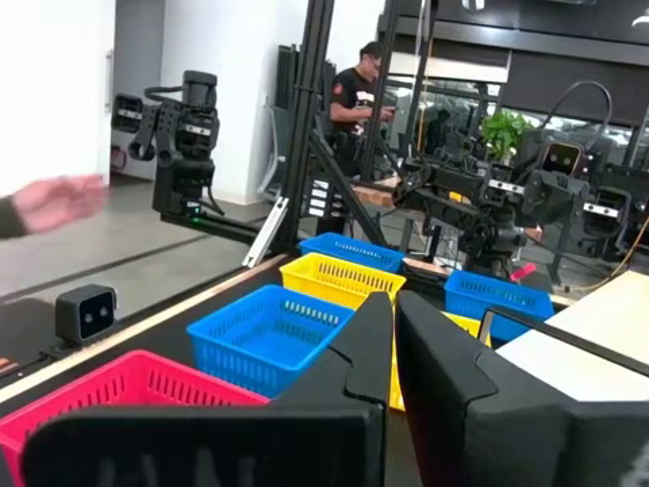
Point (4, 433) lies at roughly 27.1 cm from the camera.
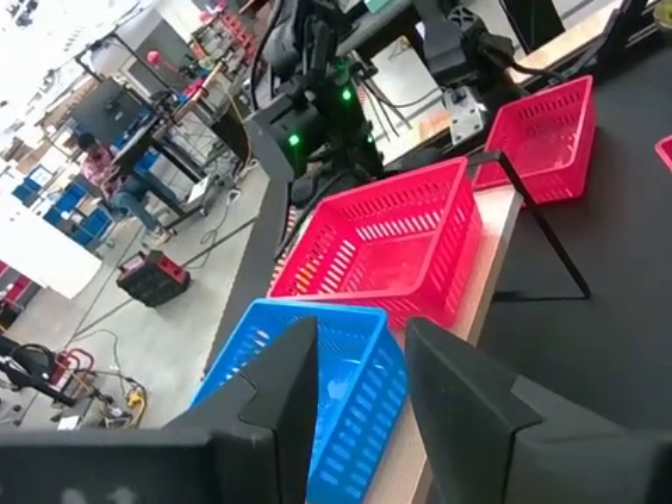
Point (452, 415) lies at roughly 7.6 cm from the camera.
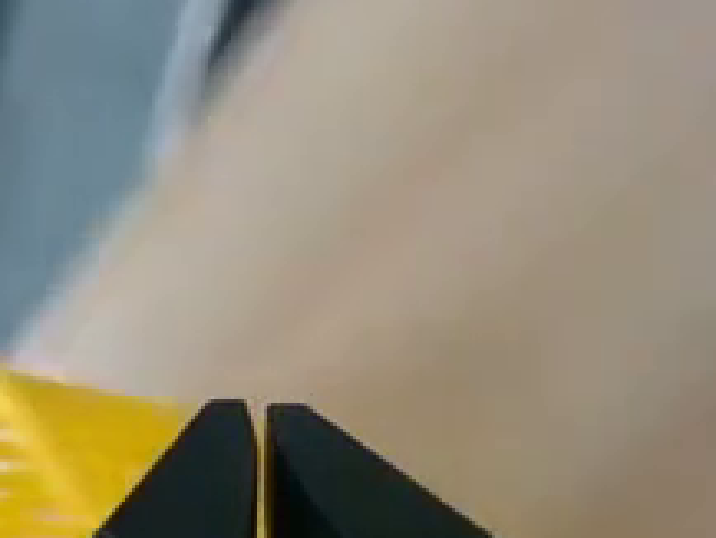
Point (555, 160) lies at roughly 16.5 cm from the camera.
